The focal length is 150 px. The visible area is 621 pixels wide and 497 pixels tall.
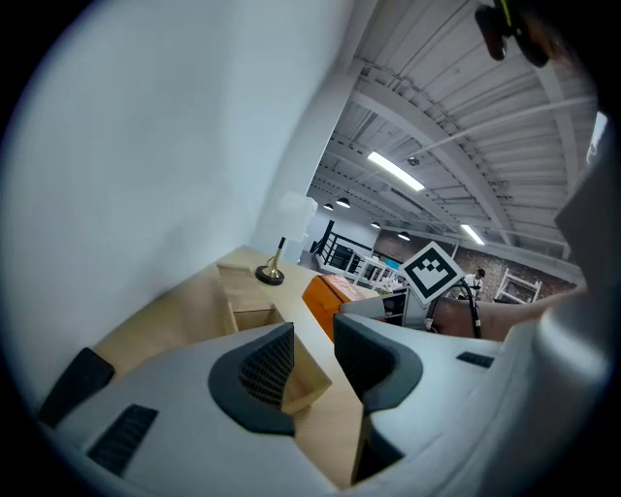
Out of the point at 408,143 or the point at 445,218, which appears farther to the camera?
the point at 445,218

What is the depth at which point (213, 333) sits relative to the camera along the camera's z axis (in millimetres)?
262

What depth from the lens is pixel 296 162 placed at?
1058 millimetres

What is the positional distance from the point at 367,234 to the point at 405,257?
4.880 feet

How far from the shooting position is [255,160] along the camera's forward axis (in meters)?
0.56

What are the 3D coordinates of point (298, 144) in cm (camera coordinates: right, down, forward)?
(-11.4, -83.0, 102.4)

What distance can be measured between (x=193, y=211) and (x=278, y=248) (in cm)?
34.0

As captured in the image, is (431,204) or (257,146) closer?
(257,146)

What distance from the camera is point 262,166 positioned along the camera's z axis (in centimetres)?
66.7

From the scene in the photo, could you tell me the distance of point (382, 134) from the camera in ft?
6.82

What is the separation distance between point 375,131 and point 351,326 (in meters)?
3.12

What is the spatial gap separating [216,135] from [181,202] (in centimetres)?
18.4

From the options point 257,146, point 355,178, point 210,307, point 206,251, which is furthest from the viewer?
point 355,178

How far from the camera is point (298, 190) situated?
1.11m

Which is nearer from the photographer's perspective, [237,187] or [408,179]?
[237,187]

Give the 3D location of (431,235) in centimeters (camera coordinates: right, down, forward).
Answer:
(399.6, -42.3, 414.3)

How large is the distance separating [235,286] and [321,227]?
4.43 metres

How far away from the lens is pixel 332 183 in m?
4.49

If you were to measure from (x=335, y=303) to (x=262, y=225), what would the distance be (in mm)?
1017

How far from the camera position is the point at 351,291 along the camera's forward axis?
0.28 meters

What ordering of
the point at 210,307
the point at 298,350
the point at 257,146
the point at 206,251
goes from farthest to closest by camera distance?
the point at 257,146 → the point at 206,251 → the point at 210,307 → the point at 298,350

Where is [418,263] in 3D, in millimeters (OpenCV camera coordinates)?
(149, 22, 179)

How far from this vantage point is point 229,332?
0.25 m
